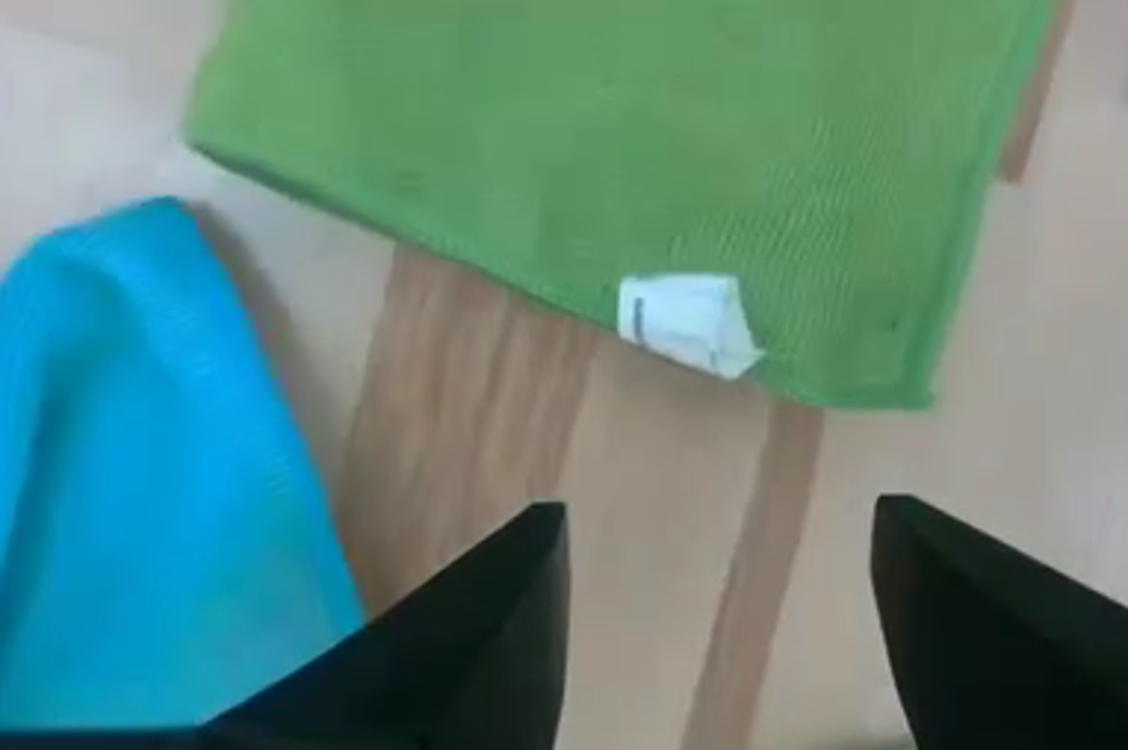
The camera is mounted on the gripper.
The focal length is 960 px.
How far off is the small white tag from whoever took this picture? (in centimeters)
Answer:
18.3
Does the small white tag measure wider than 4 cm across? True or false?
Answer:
false
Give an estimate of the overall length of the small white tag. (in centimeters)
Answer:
2.6
